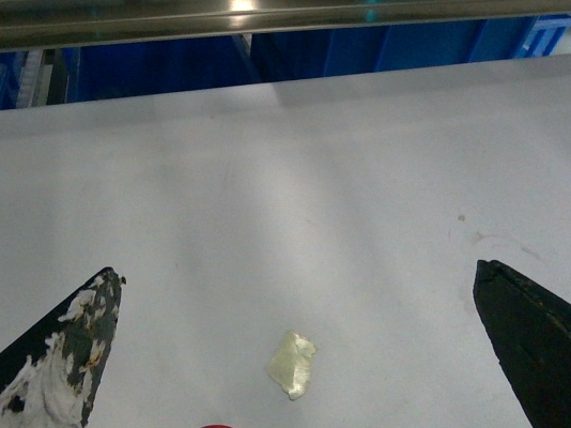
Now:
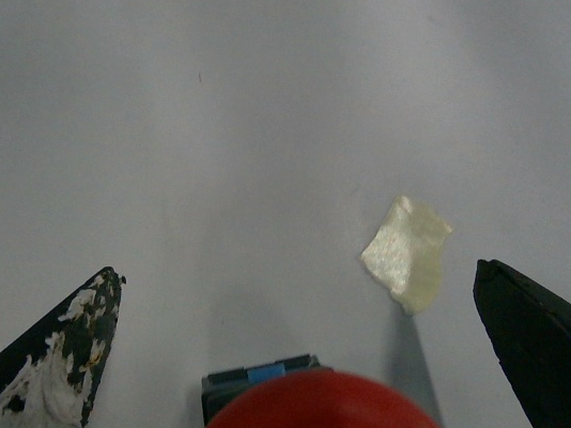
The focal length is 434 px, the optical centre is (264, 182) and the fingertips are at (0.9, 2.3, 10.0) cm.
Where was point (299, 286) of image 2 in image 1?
[231, 386]
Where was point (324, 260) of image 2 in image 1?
[246, 370]
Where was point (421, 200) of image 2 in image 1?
[301, 332]
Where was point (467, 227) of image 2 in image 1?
[326, 348]
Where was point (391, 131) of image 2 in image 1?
[285, 291]
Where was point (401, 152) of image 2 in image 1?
[290, 303]
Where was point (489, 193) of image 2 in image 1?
[339, 327]
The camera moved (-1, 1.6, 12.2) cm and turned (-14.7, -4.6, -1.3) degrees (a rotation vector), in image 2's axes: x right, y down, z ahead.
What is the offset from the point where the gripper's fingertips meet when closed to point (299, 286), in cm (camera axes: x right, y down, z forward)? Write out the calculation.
In image 1: (231, 386)
Lens distortion: small
With the camera's turn undone = (231, 386) rotated by (14.7, 4.6, 1.3) degrees = (264, 261)
Shift in x = 264 - 299 = -35 px
Pixels from centre = 264 - 264 = 0 px
Depth = (focal length · move right - pixels from centre · move ahead) / shift = (434 · (-1) - 0 · 12.2) / (-35) = (-434 - 0) / (-35) = -434 / (-35) = 12.4 cm
Right of the camera = (x - centre x) · depth / focal length = (299 - 264) · 12.4 / 434 = 1.0 cm
Down from the camera = (y - centre y) · depth / focal length = (286 - 182) · 12.4 / 434 = 3.0 cm
Offset = (right, down, depth) - fingertips = (1.0, 3.0, 12.4) - (0.9, 2.3, 10.0) = (0.1, 0.7, 2.4) cm
Would the fingertips close on that exact spot? no
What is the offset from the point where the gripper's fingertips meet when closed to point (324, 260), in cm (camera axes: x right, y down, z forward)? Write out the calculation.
In image 1: (246, 370)
Lens distortion: small
With the camera's turn undone = (246, 370) rotated by (14.7, 4.6, 1.3) degrees = (278, 248)
Shift in x = 278 - 324 = -46 px
Pixels from centre = 278 - 264 = 14 px
Depth = (focal length · move right - pixels from centre · move ahead) / shift = (434 · (-1) - 14 · 12.2) / (-46) = (-434 - 170.8) / (-46) = -604.8 / (-46) = 13.1 cm
Right of the camera = (x - centre x) · depth / focal length = (324 - 264) · 13.1 / 434 = 1.8 cm
Down from the camera = (y - centre y) · depth / focal length = (260 - 182) · 13.1 / 434 = 2.4 cm
Offset = (right, down, depth) - fingertips = (1.8, 2.4, 13.1) - (0.9, 2.3, 10.0) = (0.9, 0.1, 3.1) cm
Would the fingertips close on that exact spot? no
